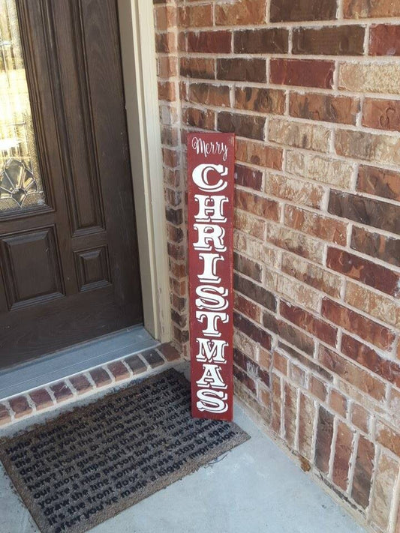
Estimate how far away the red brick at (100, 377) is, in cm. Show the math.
Opposite edges: (95, 368), (104, 385)
Real size ≈ 8.9 cm
Size in the image = √((104 − 95)² + (385 − 368)²) = 19 px
Focal length ≈ 500 px
Distance from the camera = focal length × real size / size in the image = 500 × 8.9 / 19 = 234.2 cm
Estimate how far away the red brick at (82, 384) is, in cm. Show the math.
Opposite edges: (76, 375), (85, 391)
Real size ≈ 8.6 cm
Size in the image = √((85 − 76)² + (391 − 375)²) = 18 px
Distance from the camera = focal length × real size / size in the image = 500 × 8.6 / 18 = 238.9 cm
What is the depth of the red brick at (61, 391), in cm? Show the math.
Opposite edges: (57, 382), (65, 399)
Real size ≈ 8.6 cm
Size in the image = √((65 − 57)² + (399 − 382)²) = 19 px
Distance from the camera = focal length × real size / size in the image = 500 × 8.6 / 19 = 226.3 cm
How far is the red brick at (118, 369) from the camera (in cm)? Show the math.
Opposite edges: (113, 361), (123, 379)
Real size ≈ 9.7 cm
Size in the image = √((123 − 113)² + (379 − 361)²) = 21 px
Distance from the camera = focal length × real size / size in the image = 500 × 9.7 / 21 = 231.0 cm
